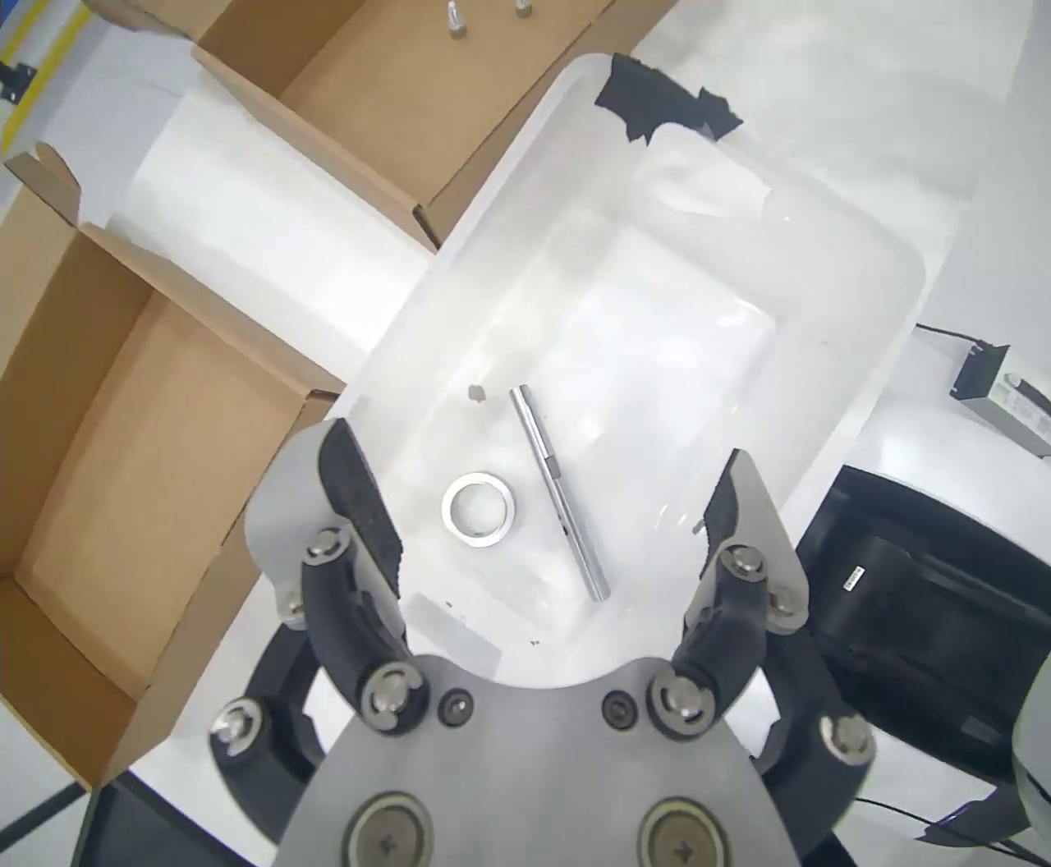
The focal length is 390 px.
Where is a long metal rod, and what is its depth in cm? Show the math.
Location: (585, 558)
Endpoints: (516, 386), (602, 600)
Size in pixels = √((602 - 516)² + (600 - 386)²) = 231 px
Actual size ≈ 15.9 cm
Depth = focal length × actual size / size in pixels = 390 × 15.9 / 231 = 26.8 cm
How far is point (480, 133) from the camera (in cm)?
27.7
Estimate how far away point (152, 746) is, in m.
0.268
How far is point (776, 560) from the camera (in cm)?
8.7
